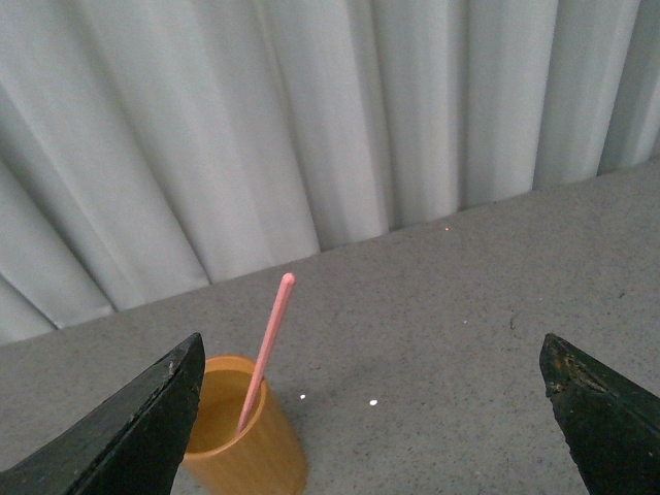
estimated depth of the spot at (338, 320) - 50 cm
camera proximity the spot at (175, 89) vs the spot at (474, 81) - the spot at (175, 89)
the spot at (302, 413) distance from lens - 41 cm
